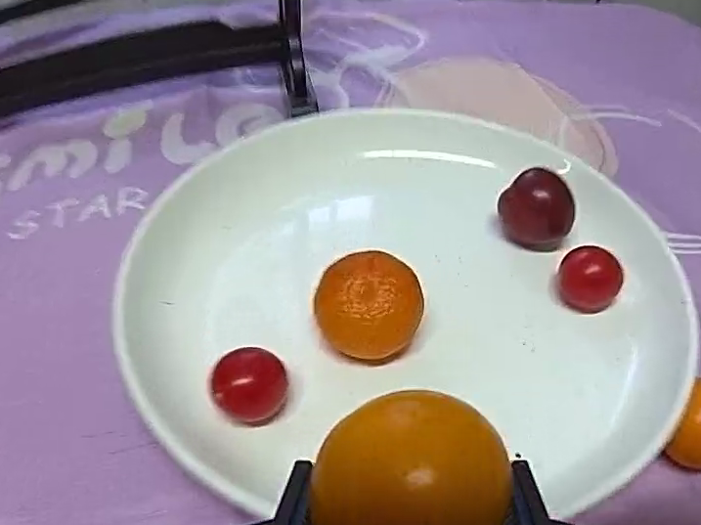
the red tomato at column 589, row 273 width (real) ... 0.031 m
